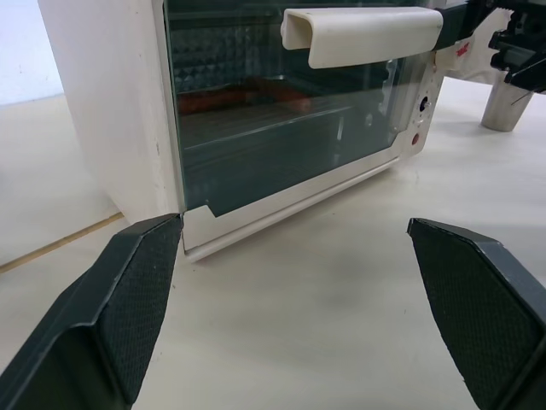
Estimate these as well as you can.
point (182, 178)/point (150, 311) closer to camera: point (150, 311)
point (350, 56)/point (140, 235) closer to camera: point (140, 235)
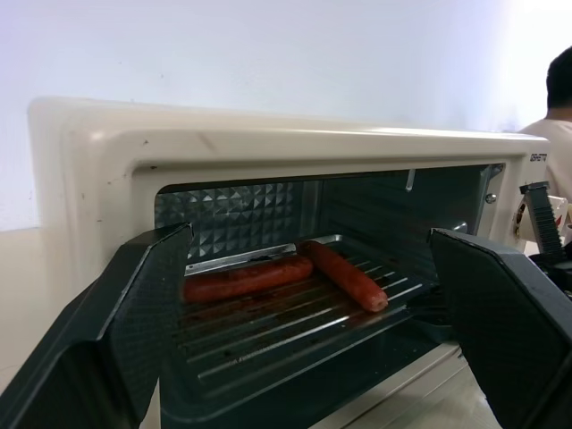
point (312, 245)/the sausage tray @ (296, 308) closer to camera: the sausage tray @ (296, 308)
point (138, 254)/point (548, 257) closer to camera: point (138, 254)
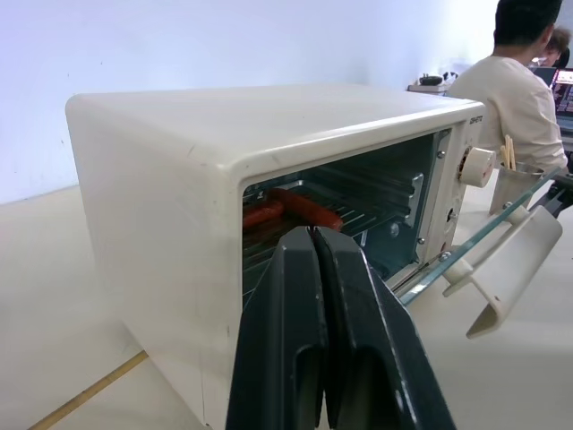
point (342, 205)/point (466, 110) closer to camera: point (466, 110)
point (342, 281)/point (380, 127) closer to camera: point (342, 281)
